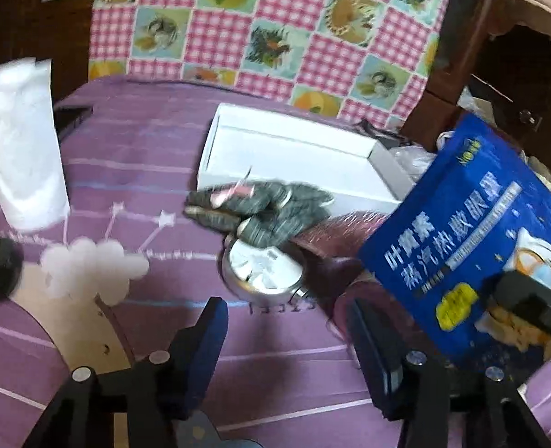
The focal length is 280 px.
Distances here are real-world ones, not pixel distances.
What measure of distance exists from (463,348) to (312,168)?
1.005 feet

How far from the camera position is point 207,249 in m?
0.226

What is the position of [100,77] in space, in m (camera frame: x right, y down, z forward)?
(-0.401, -0.335, 0.482)

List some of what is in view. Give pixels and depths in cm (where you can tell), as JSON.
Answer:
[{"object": "round metal tin", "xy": [262, 269], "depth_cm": 20.2}, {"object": "empty white box", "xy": [294, 152], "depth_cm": 40.2}, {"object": "pink bow", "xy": [241, 192], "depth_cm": 19.6}, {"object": "white pouch", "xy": [23, 148]}, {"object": "blue steam eye mask pouch", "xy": [482, 253], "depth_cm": 10.5}]

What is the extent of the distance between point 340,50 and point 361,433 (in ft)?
2.060

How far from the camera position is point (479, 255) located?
106 mm

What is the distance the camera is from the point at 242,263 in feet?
0.666

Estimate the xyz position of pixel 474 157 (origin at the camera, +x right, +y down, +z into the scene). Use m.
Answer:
(0.093, -0.032, 0.105)

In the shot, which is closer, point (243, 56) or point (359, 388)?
point (359, 388)

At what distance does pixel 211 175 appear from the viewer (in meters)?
0.246

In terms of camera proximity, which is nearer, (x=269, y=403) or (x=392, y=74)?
(x=269, y=403)

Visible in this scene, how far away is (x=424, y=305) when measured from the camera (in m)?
0.125

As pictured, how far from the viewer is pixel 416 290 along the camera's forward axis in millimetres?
127

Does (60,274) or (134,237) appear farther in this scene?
(134,237)

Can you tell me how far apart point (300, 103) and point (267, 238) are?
1.605 ft

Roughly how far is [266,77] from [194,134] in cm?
27.2

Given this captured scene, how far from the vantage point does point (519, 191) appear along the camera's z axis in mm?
92

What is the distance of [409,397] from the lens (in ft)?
0.202
